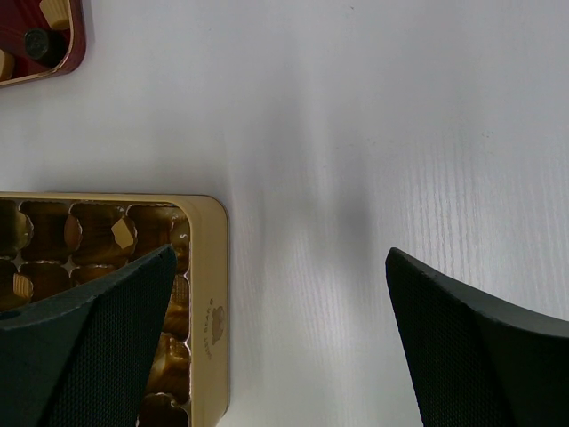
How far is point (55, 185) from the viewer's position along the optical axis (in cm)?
28.9

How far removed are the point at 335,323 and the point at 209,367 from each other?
92 millimetres

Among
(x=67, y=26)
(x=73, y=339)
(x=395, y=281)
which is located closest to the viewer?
(x=73, y=339)

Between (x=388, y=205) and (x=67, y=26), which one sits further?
(x=67, y=26)

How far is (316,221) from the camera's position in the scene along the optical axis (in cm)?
24.5

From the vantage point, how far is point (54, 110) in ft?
0.934

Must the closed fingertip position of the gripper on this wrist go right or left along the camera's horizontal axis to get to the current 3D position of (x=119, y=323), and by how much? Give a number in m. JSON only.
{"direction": "left", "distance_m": 0.045}

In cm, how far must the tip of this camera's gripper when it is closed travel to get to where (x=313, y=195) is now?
10.2

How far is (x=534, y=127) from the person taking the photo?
0.213 m

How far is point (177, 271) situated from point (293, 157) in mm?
109

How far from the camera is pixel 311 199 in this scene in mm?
245

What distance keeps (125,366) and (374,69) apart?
21.8 cm

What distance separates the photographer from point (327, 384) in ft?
0.826

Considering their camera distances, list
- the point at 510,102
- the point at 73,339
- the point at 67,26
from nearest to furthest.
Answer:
the point at 73,339 < the point at 510,102 < the point at 67,26

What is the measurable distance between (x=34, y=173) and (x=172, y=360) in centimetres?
19.7

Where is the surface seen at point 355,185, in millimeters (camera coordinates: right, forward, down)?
(47, 238, -19)

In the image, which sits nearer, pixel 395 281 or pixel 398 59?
pixel 395 281

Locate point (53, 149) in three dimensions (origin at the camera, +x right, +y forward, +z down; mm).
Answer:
(-194, 288, -53)

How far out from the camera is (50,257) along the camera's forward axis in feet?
0.806

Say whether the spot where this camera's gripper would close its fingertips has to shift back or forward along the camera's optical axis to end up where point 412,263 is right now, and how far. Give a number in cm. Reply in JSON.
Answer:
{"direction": "back", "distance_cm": 2.7}

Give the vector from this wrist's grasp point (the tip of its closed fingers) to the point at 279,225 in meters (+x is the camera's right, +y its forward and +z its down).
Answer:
(-0.002, 0.102, -0.009)

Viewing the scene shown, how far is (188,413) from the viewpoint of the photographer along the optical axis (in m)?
0.212

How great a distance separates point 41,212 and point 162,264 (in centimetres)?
17.5

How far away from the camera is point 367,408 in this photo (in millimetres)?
247

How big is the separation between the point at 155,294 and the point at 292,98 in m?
0.169

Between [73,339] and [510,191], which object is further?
[510,191]

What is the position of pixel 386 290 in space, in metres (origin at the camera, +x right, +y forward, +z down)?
(0.069, 0.238, 0.053)
